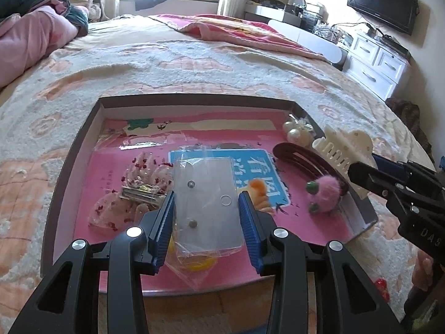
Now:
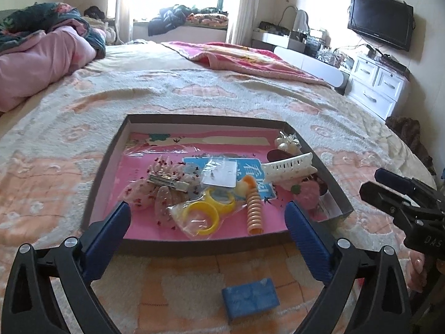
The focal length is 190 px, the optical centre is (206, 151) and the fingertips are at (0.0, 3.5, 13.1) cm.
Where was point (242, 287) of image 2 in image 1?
[252, 331]
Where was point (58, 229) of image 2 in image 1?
[27, 256]
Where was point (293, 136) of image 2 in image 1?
[305, 121]
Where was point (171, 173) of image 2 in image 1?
[152, 182]
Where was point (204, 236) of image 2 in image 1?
[200, 272]
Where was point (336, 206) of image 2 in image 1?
[356, 209]
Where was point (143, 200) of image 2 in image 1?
[118, 224]
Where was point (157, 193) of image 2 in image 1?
[134, 214]
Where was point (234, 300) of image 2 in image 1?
out of view
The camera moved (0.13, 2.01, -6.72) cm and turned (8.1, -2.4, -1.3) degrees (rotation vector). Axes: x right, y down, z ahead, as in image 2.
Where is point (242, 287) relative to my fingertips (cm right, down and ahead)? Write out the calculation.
Match in image 1: (252, 331)
Lens distortion: too large to triangulate
Depth ≈ 12.2 cm
Right of the camera ≈ 2.9 cm
Down from the camera ≈ 10.9 cm
Offset = (right, down, depth) - fingertips = (2.9, 10.9, 12.2) - (0.0, 3.5, 13.1) = (2.9, 7.4, -0.9) cm
Would closing now pinch that exact spot? no
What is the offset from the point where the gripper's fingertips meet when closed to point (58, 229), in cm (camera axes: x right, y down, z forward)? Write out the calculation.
Match in image 1: (27, 256)
Lens distortion: too large to triangulate
Depth ≈ 15.5 cm
Right of the camera ≈ -17.0 cm
Down from the camera ≈ 8.9 cm
Offset = (right, down, depth) - fingertips = (-17.0, 8.9, 15.5) - (0.0, 3.5, 13.1) = (-17.0, 5.4, 2.4) cm
Would closing now pinch that exact spot? no
